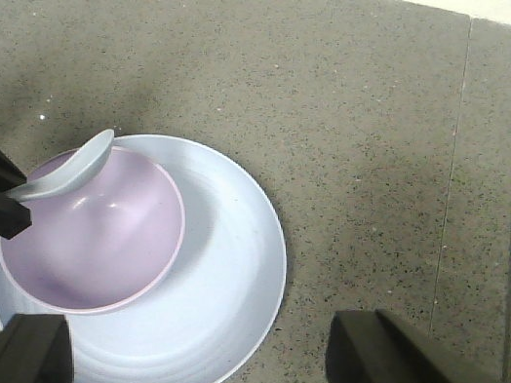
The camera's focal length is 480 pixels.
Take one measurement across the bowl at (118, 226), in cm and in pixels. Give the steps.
Physical size ~ 13.1 cm
Opposite edges: (19, 290), (177, 189)
Size in pixels = sqrt((177 - 19)**2 + (290 - 189)**2) = 188 px
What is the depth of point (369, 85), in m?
0.498
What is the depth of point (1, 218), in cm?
28.2
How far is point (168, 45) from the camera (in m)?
0.524
